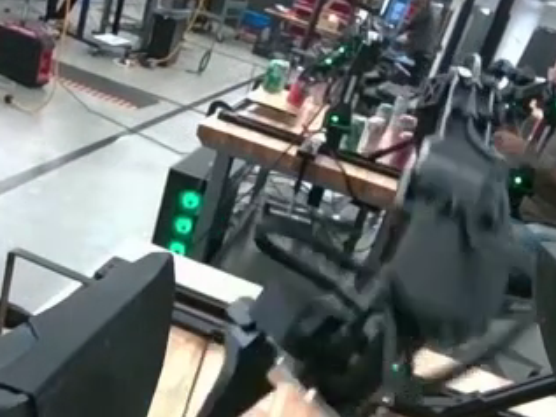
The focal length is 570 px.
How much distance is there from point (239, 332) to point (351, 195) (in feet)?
4.557

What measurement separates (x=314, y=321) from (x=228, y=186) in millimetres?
1804

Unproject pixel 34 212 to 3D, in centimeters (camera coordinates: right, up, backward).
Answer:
(-116.6, -1.9, -273.5)

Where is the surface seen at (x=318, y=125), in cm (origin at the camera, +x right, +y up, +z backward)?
(14.3, 29.5, -199.0)

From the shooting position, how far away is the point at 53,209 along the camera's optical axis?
2.821 metres

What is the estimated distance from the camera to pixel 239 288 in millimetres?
921

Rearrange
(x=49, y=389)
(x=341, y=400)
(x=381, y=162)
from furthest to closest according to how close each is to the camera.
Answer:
(x=381, y=162) > (x=341, y=400) > (x=49, y=389)

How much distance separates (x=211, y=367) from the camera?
0.742m

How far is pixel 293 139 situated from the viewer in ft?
6.154

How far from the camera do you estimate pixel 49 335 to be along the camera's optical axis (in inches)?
2.85

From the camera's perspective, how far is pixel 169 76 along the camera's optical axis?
5.593m

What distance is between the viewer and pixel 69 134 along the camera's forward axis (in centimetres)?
378.4

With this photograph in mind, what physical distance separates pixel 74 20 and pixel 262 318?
588.3 centimetres

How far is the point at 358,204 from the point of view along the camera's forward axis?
1.818m

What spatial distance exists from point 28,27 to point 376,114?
3.479 m

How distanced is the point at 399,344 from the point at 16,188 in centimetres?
291.9

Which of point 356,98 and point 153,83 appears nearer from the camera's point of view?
point 356,98

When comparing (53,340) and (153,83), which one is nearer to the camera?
(53,340)

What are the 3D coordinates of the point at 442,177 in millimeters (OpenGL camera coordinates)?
(113, 21, -386)

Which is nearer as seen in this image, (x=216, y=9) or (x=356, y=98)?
(x=356, y=98)

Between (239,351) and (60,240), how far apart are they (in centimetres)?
238.2

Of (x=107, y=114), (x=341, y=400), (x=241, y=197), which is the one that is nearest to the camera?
(x=341, y=400)

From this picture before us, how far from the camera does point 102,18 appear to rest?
5.681 m
